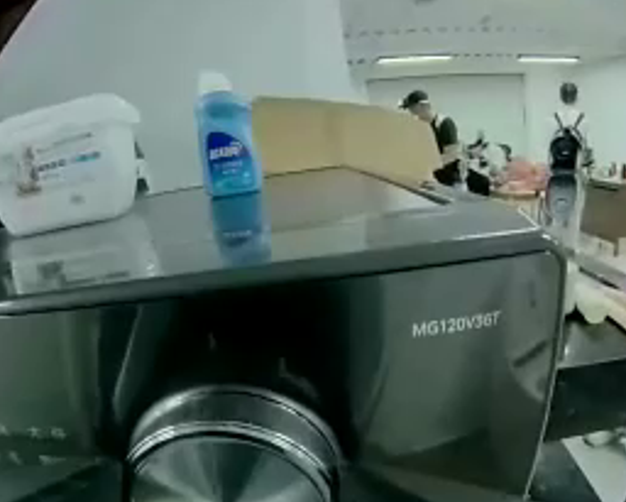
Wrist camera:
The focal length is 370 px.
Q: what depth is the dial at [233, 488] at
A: Somewhere near 82 millimeters.
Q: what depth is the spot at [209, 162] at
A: Somewhere near 328 millimeters.
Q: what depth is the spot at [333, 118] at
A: Somewhere near 968 millimeters.
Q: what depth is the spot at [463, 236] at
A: Somewhere near 100 millimeters.
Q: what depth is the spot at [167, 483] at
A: Somewhere near 82 millimeters.
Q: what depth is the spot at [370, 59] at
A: Somewhere near 5094 millimeters.
